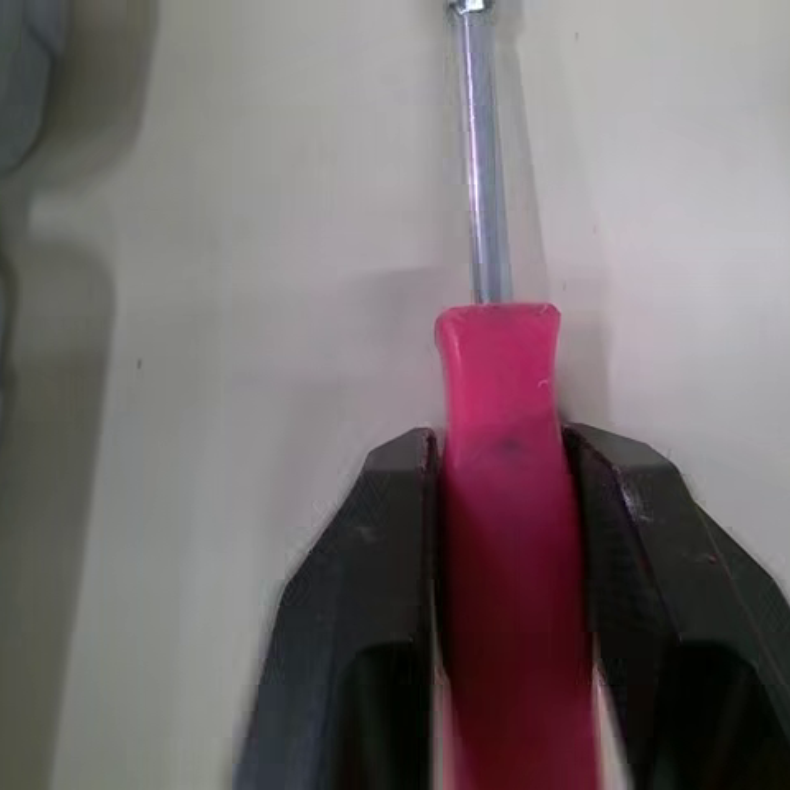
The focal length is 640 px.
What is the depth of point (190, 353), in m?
0.110
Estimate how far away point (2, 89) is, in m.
0.105
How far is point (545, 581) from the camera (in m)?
0.081
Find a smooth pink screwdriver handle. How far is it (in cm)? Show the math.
Pixel: (514, 616)
Endpoints: (444, 554), (580, 544)
Apparent size = sqrt((580 - 444)^2 + (554 - 544)^2) = 136 px
True size: about 1.8 cm
Depth = focal length * true size / apparent size = 640 * 1.8 / 136 = 8.5 cm
